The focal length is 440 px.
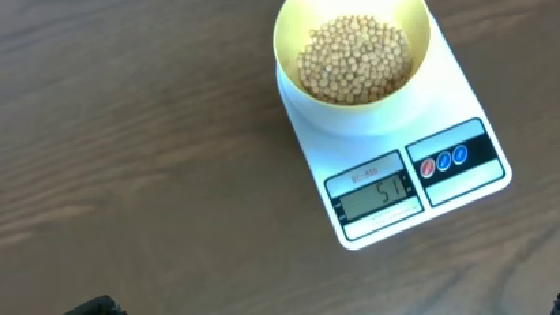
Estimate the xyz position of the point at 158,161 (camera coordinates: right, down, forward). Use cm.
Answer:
(-10.9, 0.4, 42.4)

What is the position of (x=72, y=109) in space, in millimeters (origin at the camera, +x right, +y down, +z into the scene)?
(-199, -46, 461)

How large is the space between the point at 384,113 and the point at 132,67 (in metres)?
0.26

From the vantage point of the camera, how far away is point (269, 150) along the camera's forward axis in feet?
1.33

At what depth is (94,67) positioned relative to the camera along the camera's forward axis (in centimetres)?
47.1

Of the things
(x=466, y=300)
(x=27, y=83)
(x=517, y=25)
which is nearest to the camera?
(x=466, y=300)

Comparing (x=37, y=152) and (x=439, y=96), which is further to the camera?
(x=37, y=152)

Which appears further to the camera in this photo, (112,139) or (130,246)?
(112,139)

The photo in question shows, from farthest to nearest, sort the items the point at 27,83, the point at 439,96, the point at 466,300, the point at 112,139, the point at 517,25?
the point at 27,83
the point at 112,139
the point at 517,25
the point at 439,96
the point at 466,300

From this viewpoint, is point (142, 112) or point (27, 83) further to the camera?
point (27, 83)

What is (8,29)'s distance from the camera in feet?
1.67

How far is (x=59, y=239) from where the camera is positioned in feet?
1.39

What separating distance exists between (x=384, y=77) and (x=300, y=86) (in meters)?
0.07

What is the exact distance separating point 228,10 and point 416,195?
0.26 metres

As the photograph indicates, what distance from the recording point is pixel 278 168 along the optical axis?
397mm

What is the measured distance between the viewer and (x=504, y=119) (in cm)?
36.5

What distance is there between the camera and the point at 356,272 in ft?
1.17

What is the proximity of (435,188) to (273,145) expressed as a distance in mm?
148

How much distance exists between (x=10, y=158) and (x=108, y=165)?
4.00 inches

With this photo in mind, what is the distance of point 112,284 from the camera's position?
399mm

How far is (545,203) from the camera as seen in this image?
1.107ft

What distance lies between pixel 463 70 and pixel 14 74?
17.53 inches

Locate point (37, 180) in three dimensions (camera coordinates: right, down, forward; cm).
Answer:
(-22.5, 2.2, 44.6)
